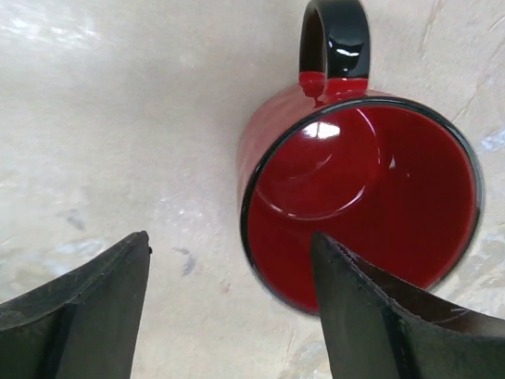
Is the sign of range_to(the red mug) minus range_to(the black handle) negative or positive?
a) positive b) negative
a)
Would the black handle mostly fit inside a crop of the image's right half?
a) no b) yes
b)
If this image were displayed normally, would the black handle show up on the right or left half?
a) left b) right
b)
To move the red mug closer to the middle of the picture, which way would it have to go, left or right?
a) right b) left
b)
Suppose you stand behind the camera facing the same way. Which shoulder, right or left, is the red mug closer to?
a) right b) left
a)
